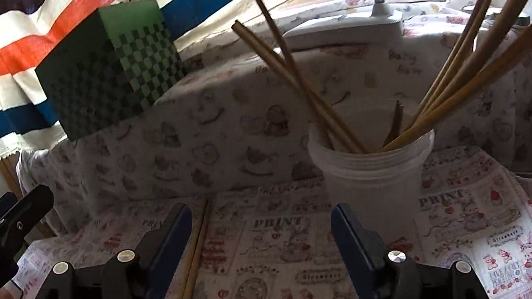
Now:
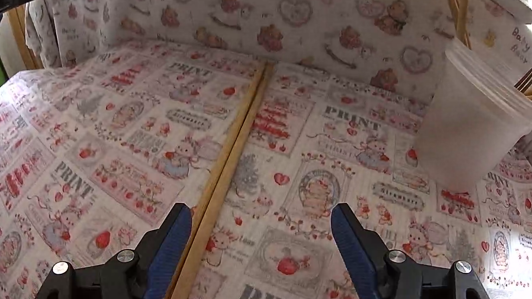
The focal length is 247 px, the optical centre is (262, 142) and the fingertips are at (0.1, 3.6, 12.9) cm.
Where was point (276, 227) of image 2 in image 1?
out of view
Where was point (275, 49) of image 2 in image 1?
[210, 185]
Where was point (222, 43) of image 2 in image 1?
[173, 193]
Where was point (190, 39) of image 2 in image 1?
[151, 195]
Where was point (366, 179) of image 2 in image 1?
[289, 272]
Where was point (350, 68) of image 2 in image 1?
[270, 176]
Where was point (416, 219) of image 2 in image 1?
[339, 290]
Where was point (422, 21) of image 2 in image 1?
[299, 110]
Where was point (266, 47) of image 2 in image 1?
[203, 185]
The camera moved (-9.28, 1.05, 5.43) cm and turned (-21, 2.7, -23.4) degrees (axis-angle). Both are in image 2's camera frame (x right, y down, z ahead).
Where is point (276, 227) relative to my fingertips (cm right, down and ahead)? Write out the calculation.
In image 1: out of view, so can't triangulate
Depth ≈ 13.9 cm
Right of the camera ≈ 0.8 cm
Down from the camera ≈ 5.0 cm
Offset = (right, down, depth) - fingertips = (0.8, 5.0, 13.9) - (0.1, 3.6, 12.9) = (0.7, 1.4, 1.0) cm
Would the fingertips close on that exact spot? maybe
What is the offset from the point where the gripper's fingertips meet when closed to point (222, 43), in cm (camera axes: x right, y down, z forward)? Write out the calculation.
In image 1: (173, 193)
Lens distortion: too large to triangulate
Depth ≈ 27.5 cm
Right of the camera ≈ -4.7 cm
Down from the camera ≈ -11.8 cm
Offset = (right, down, depth) - fingertips = (-4.7, -11.8, 27.5) - (0.1, 3.6, 12.9) = (-4.8, -15.4, 14.6) cm
Would the fingertips close on that exact spot? no
